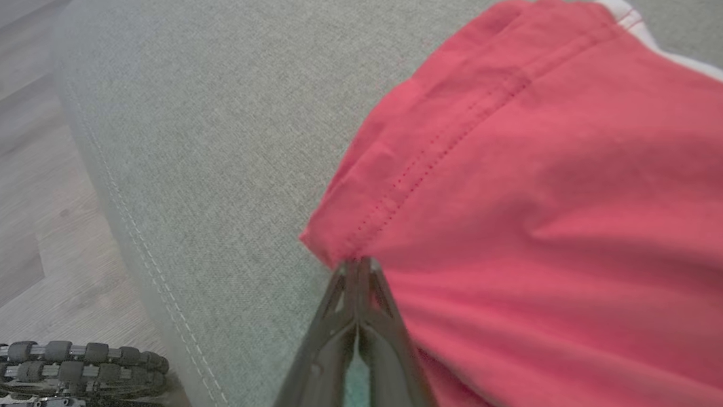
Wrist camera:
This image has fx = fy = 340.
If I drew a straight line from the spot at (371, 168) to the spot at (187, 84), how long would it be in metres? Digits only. 0.163
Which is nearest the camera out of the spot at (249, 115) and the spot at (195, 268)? spot at (195, 268)
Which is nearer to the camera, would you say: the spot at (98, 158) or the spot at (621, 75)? spot at (621, 75)
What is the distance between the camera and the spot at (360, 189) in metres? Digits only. 0.119
